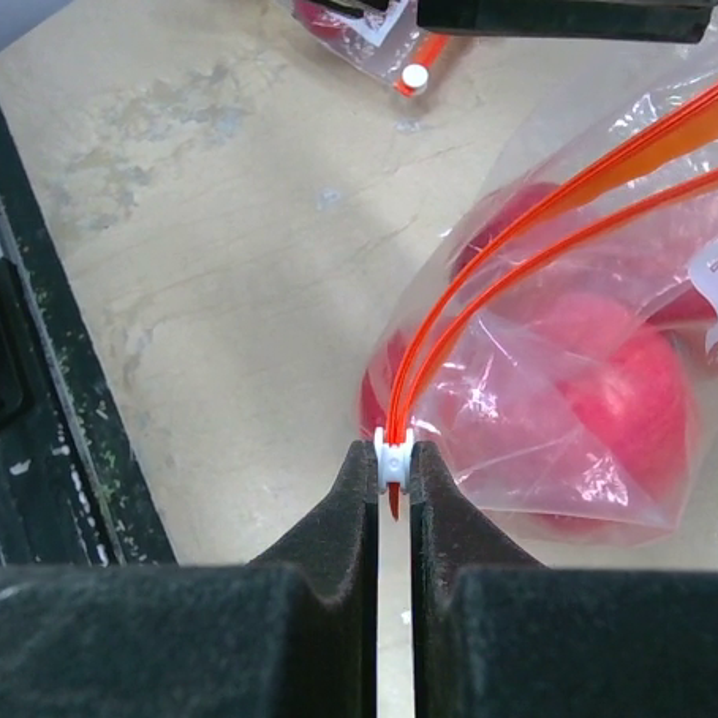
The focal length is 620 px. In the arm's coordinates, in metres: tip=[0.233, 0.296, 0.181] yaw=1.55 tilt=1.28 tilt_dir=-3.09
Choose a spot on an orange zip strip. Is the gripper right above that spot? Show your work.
Orange zip strip: pixel (666, 143)
Spot straight below the gripper: (483, 545)
Error right in the image ≈ 0.068 m
Error up in the image ≈ 0.060 m
Image right, in the arm's axes = (cos(yaw), sin(yaw)) = (cos(1.55), sin(1.55)) = (0.021, 1.000)
Image up, in the arm's axes = (-sin(yaw), cos(yaw)) = (-1.000, 0.021)
Move = error right × image right + error up × image up = 0.068 × (0.021, 1.000) + 0.060 × (-1.000, 0.021) = (-0.059, 0.069) m
Goal = tip + move = (0.233, 0.296) + (-0.059, 0.069) = (0.174, 0.365) m
Distance to move = √((-0.059)² + 0.069²) = 0.091 m
Lined up (within 0.02 m)? 0.091 ≥ 0.02, so no
